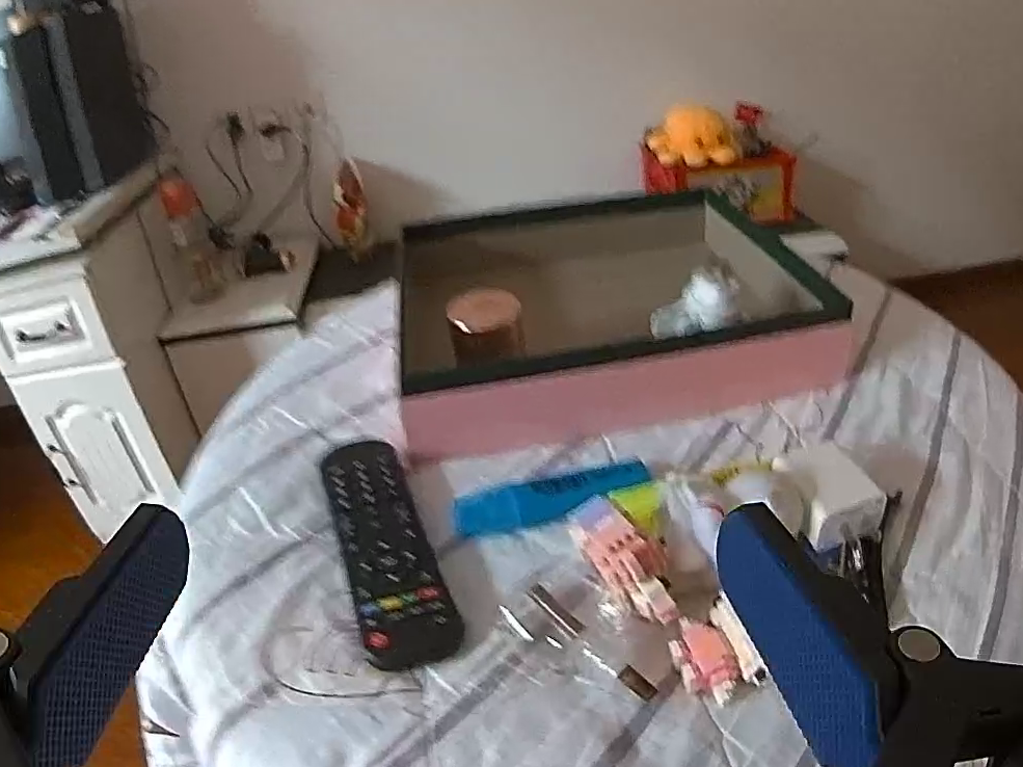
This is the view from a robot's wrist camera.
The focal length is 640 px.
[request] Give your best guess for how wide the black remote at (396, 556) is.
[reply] About 4.2 cm.
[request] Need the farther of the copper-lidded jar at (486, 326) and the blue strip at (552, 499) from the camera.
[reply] The copper-lidded jar, it's more distant.
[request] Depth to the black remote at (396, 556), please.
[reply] That's 28.2 cm.
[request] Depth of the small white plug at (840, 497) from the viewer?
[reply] 23.8 cm or so.
